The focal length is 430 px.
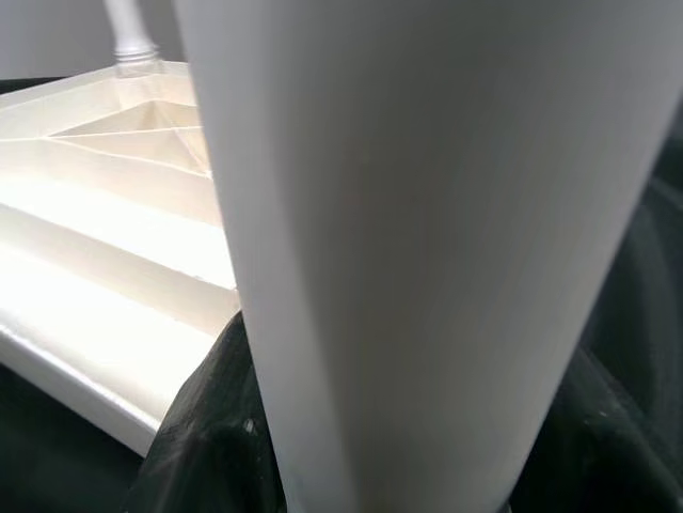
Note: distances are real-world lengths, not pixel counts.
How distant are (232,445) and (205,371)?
0.040 ft

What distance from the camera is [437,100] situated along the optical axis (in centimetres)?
4.3

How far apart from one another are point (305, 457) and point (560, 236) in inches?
1.75

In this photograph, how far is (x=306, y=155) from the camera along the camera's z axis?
48 millimetres

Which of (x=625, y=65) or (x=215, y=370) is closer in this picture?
(x=625, y=65)

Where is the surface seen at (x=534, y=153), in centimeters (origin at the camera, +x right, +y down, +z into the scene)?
(2.0, -1.0, 4.5)

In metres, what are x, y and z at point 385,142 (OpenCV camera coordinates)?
(0.005, -0.011, 0.046)

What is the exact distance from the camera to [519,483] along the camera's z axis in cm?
6.1

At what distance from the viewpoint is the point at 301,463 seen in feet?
0.201

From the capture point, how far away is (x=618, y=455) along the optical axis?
2.19 inches

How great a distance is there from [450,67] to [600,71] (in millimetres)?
15

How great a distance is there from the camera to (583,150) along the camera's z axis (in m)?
0.046

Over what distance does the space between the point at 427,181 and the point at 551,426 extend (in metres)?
0.039

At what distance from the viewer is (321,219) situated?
0.169 feet

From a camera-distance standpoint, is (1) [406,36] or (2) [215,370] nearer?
(1) [406,36]

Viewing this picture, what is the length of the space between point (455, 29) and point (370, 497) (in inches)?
2.27

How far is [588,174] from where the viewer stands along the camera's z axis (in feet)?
0.156

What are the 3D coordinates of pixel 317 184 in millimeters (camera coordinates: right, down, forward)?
(-3, -8, 49)

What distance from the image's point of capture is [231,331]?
0.070m
